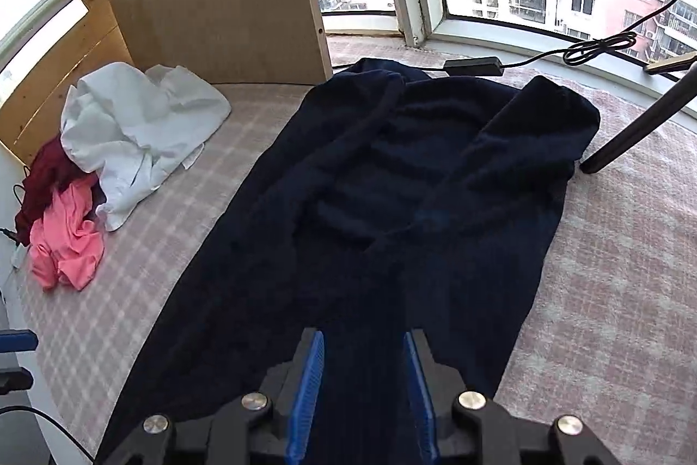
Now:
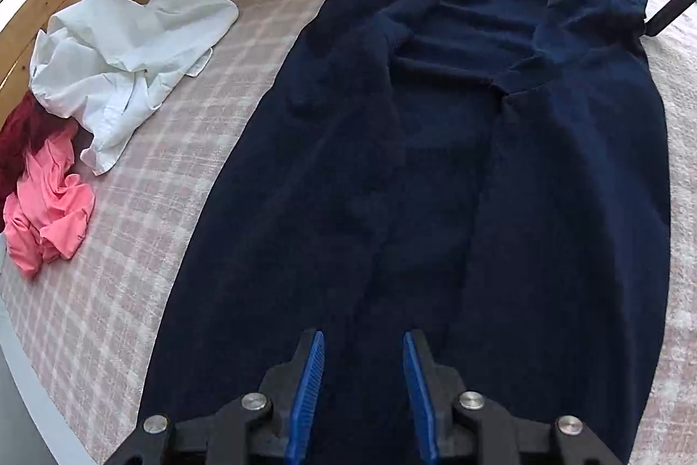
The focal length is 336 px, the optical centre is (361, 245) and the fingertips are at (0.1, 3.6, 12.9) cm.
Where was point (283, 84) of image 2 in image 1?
[235, 214]
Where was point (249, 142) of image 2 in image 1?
[203, 254]
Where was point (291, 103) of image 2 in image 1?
[232, 232]
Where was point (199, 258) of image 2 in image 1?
[162, 333]
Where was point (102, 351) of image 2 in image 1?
[93, 369]
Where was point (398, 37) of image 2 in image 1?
[315, 187]
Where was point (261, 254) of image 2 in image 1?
[192, 347]
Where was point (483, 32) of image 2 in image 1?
[396, 180]
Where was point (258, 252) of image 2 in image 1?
[191, 344]
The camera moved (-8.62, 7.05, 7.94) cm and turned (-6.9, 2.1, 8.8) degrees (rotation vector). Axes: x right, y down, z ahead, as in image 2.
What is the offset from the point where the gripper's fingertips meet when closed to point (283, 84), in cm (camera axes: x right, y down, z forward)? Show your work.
In image 1: (235, 214)
Lens distortion: too large to triangulate
Depth by eye: about 22.3 cm
Right of the camera: about -5.7 cm
Down from the camera: about -11.9 cm
From the fingertips = (right, down, depth) - fingertips = (-5.7, -11.9, 22.3) - (0.1, 3.6, 12.9) = (-5.8, -15.5, 9.4) cm
If I closed now, would that point be between the fingertips? no
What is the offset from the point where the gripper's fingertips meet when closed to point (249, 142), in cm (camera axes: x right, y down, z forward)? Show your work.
In image 1: (203, 254)
Lens distortion: too large to triangulate
Depth by eye: about 21.1 cm
Right of the camera: about -7.6 cm
Down from the camera: about -7.0 cm
From the fingertips = (right, down, depth) - fingertips = (-7.6, -7.0, 21.1) - (0.1, 3.6, 12.9) = (-7.7, -10.6, 8.2) cm
If I closed now, would that point be between the fingertips? no
